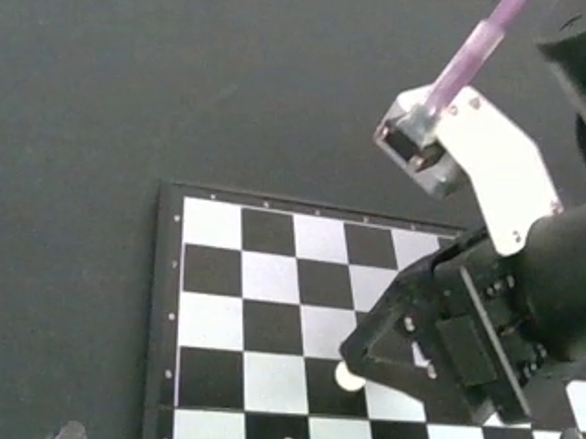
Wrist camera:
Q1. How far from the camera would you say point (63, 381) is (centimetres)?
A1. 33.9 centimetres.

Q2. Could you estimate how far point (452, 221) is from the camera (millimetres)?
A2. 487 millimetres.

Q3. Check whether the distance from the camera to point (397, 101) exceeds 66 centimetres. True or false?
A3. False.

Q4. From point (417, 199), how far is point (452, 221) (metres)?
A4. 0.028 metres.

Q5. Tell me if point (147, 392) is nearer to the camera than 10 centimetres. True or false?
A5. False.

